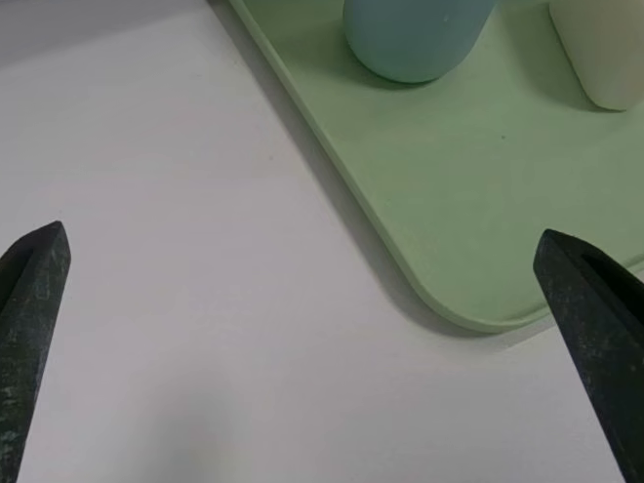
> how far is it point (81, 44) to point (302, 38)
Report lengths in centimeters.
11.3 centimetres
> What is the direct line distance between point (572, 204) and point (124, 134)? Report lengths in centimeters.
20.7 centimetres
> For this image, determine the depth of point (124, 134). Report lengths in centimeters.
28.4 centimetres
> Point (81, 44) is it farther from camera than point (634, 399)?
yes
